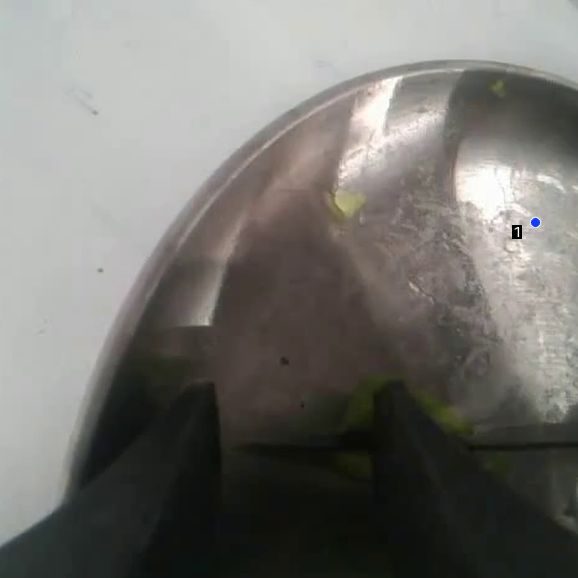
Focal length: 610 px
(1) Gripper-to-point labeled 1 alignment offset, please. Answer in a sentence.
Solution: It needs 2.5 inches right and 1.1 inches up.
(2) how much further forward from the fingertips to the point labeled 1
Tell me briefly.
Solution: Roughly 2.0 inches ahead of the tips.
